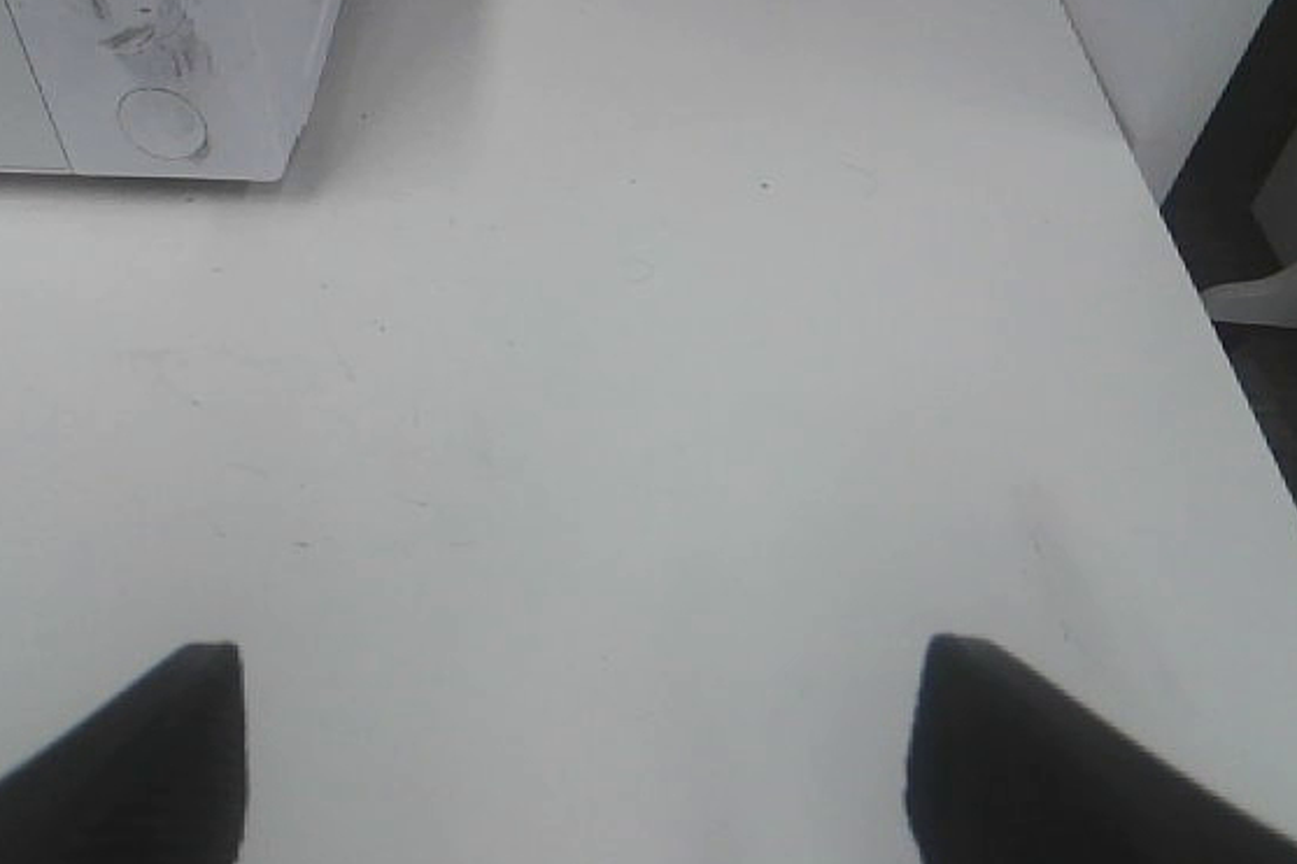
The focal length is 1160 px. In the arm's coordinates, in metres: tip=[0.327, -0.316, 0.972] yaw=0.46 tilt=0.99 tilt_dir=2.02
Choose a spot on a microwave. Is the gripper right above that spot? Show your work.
Microwave: at (94, 26)
Going straight down, the gripper lands: below the image
Gap right in the image ≈ -0.171 m
Gap up in the image ≈ 0.328 m
Image right, in the arm's axes = (cos(yaw), sin(yaw)) = (cos(0.46), sin(0.46)) = (0.896, 0.444)
Image up, in the arm's axes = (-sin(yaw), cos(yaw)) = (-0.444, 0.896)
Move = gap right × image right + gap up × image up = -0.171 × (0.896, 0.444) + 0.328 × (-0.444, 0.896) = (-0.299, 0.218) m
Target = tip + move = (0.327, -0.316) + (-0.299, 0.218) = (0.028, -0.098) m
Length of the move = √((-0.299)² + 0.218²) = 0.370 m
Lined up (within 0.02 m)? 0.370 ≥ 0.02, so no
